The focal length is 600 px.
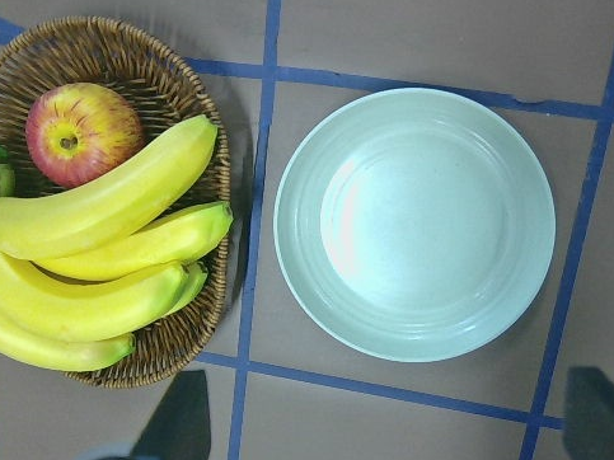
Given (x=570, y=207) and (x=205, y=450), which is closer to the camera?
(x=205, y=450)

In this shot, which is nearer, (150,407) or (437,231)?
(437,231)

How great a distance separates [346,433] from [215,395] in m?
0.114

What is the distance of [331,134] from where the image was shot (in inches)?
16.35

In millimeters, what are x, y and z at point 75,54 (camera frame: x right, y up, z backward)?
(-167, 128, -443)

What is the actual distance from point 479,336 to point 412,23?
0.742 feet

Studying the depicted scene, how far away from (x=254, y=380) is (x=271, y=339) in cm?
4.0

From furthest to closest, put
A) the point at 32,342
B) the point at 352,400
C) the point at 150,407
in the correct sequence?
the point at 150,407 > the point at 352,400 > the point at 32,342

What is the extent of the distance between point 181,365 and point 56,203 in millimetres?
151

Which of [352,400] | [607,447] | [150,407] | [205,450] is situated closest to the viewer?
[607,447]

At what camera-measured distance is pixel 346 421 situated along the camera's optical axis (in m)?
0.485

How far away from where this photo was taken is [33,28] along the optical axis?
42.6 centimetres

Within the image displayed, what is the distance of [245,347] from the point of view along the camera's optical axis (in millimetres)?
489

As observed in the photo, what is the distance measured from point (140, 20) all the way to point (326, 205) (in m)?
0.194

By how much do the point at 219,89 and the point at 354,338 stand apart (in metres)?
0.211

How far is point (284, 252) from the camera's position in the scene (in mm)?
438

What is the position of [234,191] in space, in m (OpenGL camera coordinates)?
(-0.055, 0.030, -0.462)

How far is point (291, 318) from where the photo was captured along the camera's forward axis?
1.559 ft

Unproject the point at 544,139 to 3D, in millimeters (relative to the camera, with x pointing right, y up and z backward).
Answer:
(166, 63, -406)

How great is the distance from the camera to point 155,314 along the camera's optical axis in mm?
412

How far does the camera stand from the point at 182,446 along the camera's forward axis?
12.3cm

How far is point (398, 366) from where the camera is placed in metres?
0.466

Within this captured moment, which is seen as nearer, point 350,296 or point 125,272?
point 125,272
